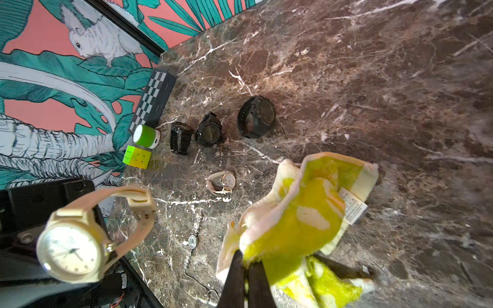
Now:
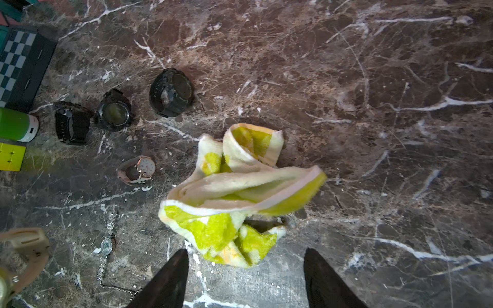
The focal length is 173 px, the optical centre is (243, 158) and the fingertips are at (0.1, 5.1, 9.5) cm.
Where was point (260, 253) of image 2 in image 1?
[337, 302]
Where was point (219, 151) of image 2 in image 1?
[298, 178]
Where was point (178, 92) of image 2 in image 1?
[263, 117]
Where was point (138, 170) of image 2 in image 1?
[222, 183]
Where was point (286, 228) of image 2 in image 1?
[375, 283]
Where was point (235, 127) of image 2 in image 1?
[319, 156]
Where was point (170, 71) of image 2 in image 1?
[257, 99]
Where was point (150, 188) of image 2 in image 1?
[230, 200]
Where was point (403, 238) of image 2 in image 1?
out of view
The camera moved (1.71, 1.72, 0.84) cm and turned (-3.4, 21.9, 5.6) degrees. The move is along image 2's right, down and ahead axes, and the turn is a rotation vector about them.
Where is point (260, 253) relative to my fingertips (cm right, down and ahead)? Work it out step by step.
Same point in image 1: (337, 302)
Lens distortion: small
Without the rotation = (337, 302) rotated by (3.4, -21.9, -5.6) degrees = (272, 264)
Shift in x = 272 - 260 = 12 px
Pixels from centre = 272 - 243 = 29 px
Depth = (focal length * move right - pixels from centre * move ahead) / shift = (173 * 1.71 - 29 * 0.84) / 12 = (295.83 - 24.36) / 12 = 271.47 / 12 = 22.6 cm
Right of the camera ≈ 2.2 cm
Down from the camera ≈ 11.6 cm
Offset = (right, down, depth) - fingertips = (2.2, 11.6, 22.6) - (0.1, 5.1, 9.5) = (2.1, 6.5, 13.1) cm
If I closed now, would that point be between the fingertips? no
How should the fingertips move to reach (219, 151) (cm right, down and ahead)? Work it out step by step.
Same point in image 1: (298, 178)
Lens distortion: small, but non-square pixels can throw off triangulation
Depth by eye ≈ 24.3 cm
Right of the camera = (x - centre x) * depth / focal length = (219 - 243) * 24.3 / 173 = -3.4 cm
Down from the camera = (y - centre y) * depth / focal length = (151 - 158) * 24.3 / 173 = -1.0 cm
Offset = (right, down, depth) - fingertips = (-3.4, -1.0, 24.3) - (0.1, 5.1, 9.5) = (-3.5, -6.1, 14.8) cm
If I closed now, would that point be between the fingertips? no
